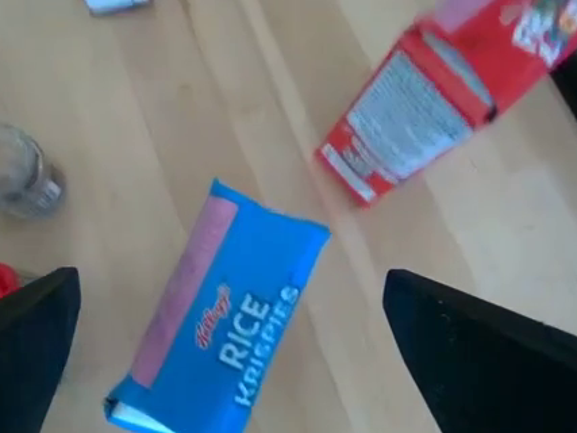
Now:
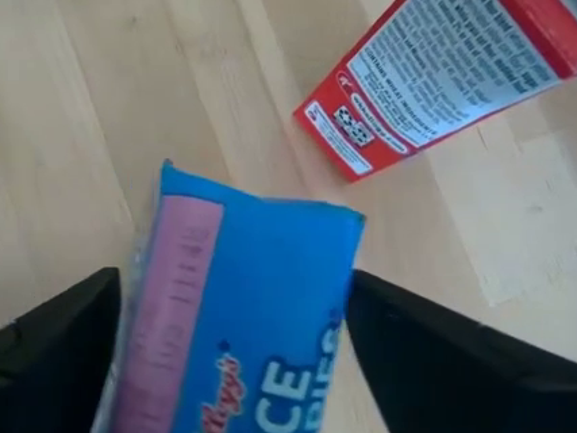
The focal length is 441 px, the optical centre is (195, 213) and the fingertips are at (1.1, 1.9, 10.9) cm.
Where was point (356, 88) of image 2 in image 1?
[354, 134]
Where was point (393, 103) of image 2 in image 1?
[380, 145]
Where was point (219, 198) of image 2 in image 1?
[238, 201]
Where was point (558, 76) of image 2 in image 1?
[471, 130]
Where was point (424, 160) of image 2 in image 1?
[426, 188]
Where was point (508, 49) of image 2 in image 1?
[438, 111]
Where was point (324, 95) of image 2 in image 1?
[334, 139]
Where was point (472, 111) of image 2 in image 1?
[430, 152]
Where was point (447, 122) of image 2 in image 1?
[418, 159]
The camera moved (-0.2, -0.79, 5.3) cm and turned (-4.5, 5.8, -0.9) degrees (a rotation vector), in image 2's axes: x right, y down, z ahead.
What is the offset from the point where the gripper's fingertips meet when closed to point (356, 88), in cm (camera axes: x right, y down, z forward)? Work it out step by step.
Same point in image 1: (354, 134)
Lens distortion: small
With the camera's turn undone = (354, 134) rotated by (4.5, -5.8, 0.9) degrees = (309, 103)
Disparity in x = 309 - 356 = -47 px
Pixels from centre = 309 - 195 = 114 px
Depth = (focal length × move right - pixels from centre × move ahead) / disparity = (441 × (-0.2) - 114 × 5.3) / (-47) = (-88.2 - 604.2) / (-47) = -692.4 / (-47) = 14.7 cm
Right of the camera = (x - centre x) × depth / focal length = (356 - 195) × 14.7 / 441 = 5.4 cm
Down from the camera = (y - centre y) × depth / focal length = (88 - 213) × 14.7 / 441 = -4.2 cm
Offset = (right, down, depth) - fingertips = (5.4, -4.2, 14.7) - (1.1, 1.9, 10.9) = (4.3, -6.1, 3.8) cm
Is that point where the fingertips would close? no
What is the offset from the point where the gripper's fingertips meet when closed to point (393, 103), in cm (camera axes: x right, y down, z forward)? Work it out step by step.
Same point in image 1: (380, 145)
Lens distortion: small
With the camera's turn undone = (380, 145) rotated by (4.5, -5.8, 0.9) degrees = (333, 115)
Disparity in x = 333 - 393 = -60 px
Pixels from centre = 333 - 195 = 138 px
Depth = (focal length × move right - pixels from centre × move ahead) / disparity = (441 × (-0.2) - 138 × 5.3) / (-60) = (-88.2 - 731.4) / (-60) = -819.6 / (-60) = 13.7 cm
Right of the camera = (x - centre x) × depth / focal length = (393 - 195) × 13.7 / 441 = 6.2 cm
Down from the camera = (y - centre y) × depth / focal length = (103 - 213) × 13.7 / 441 = -3.4 cm
Offset = (right, down, depth) - fingertips = (6.2, -3.4, 13.7) - (1.1, 1.9, 10.9) = (5.1, -5.3, 2.8) cm
Is that point where the fingertips would close? no
